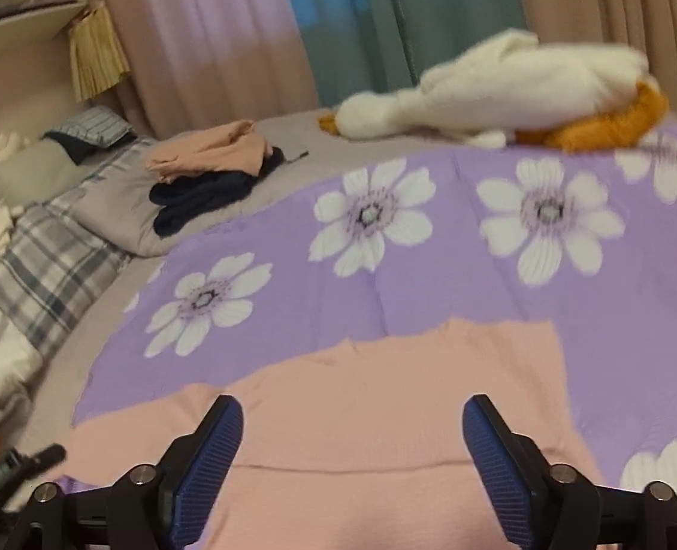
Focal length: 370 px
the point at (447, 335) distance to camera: 396 mm.
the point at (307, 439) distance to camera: 339 mm.
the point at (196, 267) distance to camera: 728 mm.
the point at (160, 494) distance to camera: 65 mm.
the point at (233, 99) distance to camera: 1376 mm.
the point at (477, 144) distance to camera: 659 mm.
